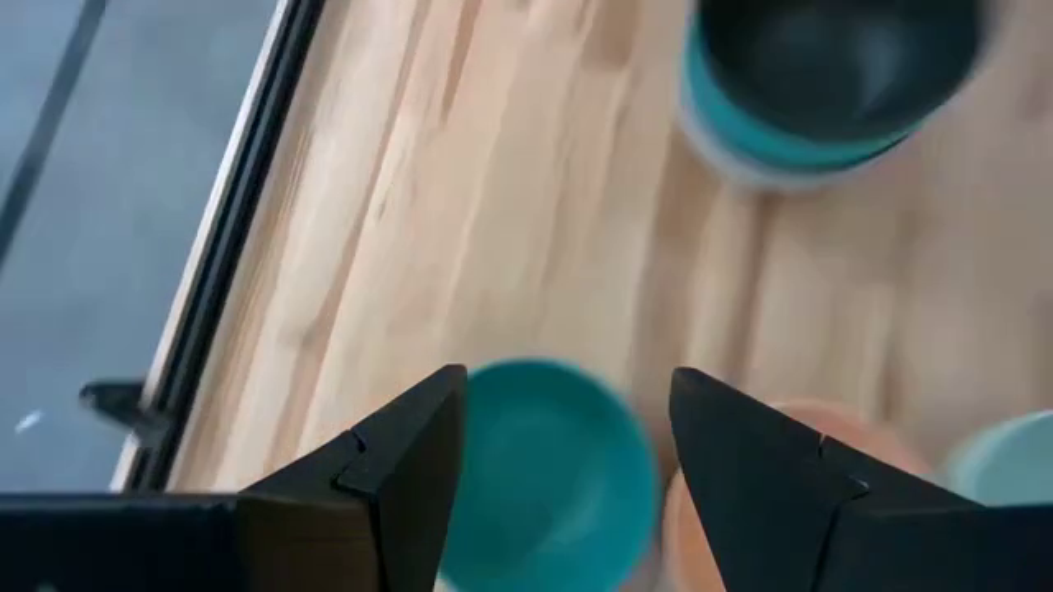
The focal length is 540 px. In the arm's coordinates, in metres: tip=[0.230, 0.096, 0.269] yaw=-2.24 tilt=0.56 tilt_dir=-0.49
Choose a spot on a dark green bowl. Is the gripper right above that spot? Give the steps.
Dark green bowl: pixel (543, 477)
Spot straight below the gripper: (591, 406)
Offset right in the picture: about -0.034 m
Offset up in the picture: about -0.049 m
Picture right, in the arm's axes = (cos(yaw), sin(yaw)) = (cos(-2.24), sin(-2.24)) = (-0.620, -0.784)
Picture up, in the arm's axes = (-sin(yaw), cos(yaw)) = (0.784, -0.620)
Move = offset right * picture right + offset up * picture up = -0.034 * (-0.620, -0.784) + (-0.049) * (0.784, -0.620) = (-0.017, 0.057) m
Goal = tip + move = (0.230, 0.096) + (-0.017, 0.057) = (0.213, 0.153) m
Distance to move = sqrt((-0.017)^2 + 0.057^2) = 0.059 m
Lined up (within 0.02 m)? 0.059 >= 0.02, so no
